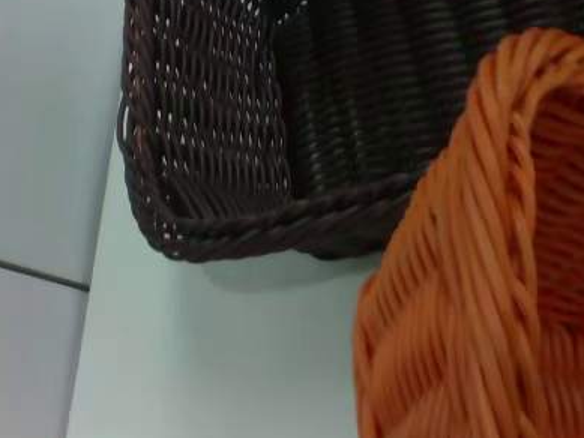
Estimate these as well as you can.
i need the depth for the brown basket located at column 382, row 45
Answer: Roughly 17.6 inches.
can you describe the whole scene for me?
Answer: two woven baskets sit on a plain pale surface, a dark brown one toward the top and a bright orange one at the right. both are cut off by the edge of the picture, and the view is tilted and a little blurry. along the left there's a white area with a thin dark line across it.
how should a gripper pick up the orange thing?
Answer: pinch its thick braided rim gently so the weave doesn't get crushed.
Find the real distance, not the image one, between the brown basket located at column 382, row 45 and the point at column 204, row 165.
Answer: The distance is about 4.5 inches.
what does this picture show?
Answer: it's a tilted close-up of a dark brown woven basket and an orange woven one on a pale surface.
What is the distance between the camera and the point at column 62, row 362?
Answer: About 19.7 inches from the camera.
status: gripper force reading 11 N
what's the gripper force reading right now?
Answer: 11 N
